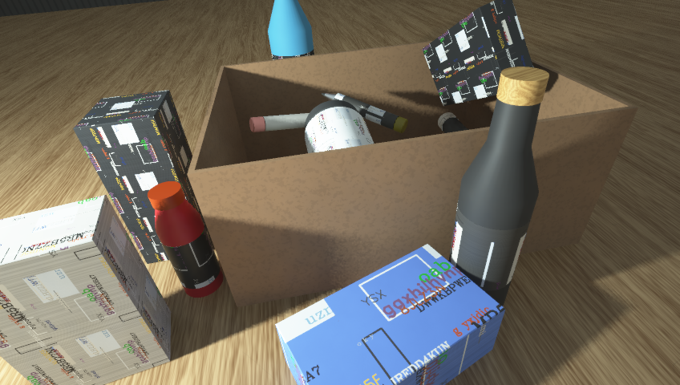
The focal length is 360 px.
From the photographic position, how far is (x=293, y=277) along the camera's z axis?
37.6 centimetres

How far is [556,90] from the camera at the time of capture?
0.417 metres

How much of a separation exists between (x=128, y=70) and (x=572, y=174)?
127.3cm

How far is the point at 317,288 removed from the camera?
15.44 inches

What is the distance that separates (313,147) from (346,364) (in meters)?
0.216

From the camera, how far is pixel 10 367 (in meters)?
0.348

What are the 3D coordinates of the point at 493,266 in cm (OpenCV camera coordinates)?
(13.4, 6.5, 31.6)

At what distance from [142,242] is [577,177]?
0.485 metres

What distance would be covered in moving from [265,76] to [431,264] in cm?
37.3

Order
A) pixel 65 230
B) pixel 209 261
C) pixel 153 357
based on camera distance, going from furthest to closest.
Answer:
pixel 209 261
pixel 153 357
pixel 65 230

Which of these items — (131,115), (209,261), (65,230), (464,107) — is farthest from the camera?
(464,107)

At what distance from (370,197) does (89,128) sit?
27.4 centimetres

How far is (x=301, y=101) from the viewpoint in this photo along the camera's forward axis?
1.888ft

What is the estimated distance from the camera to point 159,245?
43.5 cm

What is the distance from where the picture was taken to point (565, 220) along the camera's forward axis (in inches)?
15.76

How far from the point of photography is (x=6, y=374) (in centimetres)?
34.2

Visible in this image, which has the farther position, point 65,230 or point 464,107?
point 464,107

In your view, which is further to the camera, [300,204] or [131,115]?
[131,115]

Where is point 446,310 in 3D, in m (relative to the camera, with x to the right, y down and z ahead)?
(0.087, 0.097, 0.296)

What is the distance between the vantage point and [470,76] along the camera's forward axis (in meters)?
0.456

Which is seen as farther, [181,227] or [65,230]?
[181,227]

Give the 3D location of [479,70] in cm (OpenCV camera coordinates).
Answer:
(16.6, -14.5, 42.8)

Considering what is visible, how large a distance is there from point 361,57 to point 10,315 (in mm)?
495
